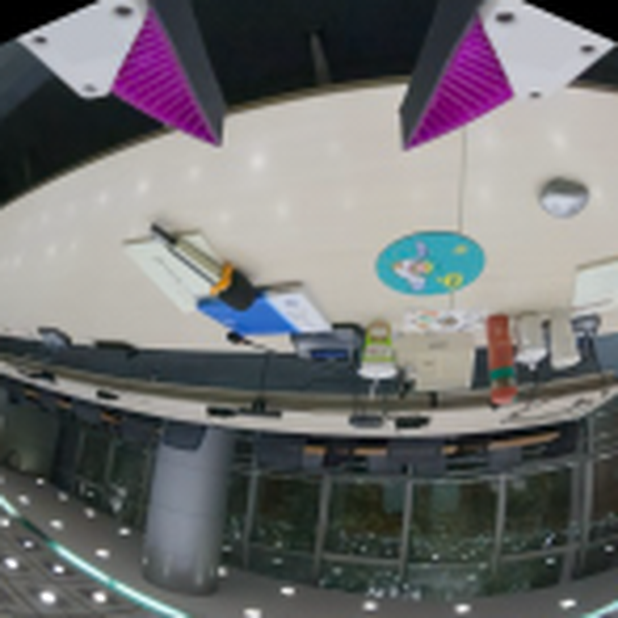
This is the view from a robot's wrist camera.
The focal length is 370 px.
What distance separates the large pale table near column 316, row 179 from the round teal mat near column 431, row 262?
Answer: around 0.3 m
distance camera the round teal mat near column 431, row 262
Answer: around 0.7 m
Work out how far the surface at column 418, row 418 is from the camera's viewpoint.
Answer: around 1.9 m
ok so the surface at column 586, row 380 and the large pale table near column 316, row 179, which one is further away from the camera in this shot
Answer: the surface at column 586, row 380
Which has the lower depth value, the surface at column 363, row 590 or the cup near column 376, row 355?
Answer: the cup near column 376, row 355
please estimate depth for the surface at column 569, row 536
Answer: around 3.4 m
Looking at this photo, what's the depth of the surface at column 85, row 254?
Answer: around 0.8 m
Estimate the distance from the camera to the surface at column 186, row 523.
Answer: around 3.7 m
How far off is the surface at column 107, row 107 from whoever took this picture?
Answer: around 1.2 m
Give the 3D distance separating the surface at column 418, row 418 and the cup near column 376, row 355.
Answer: around 1.2 m
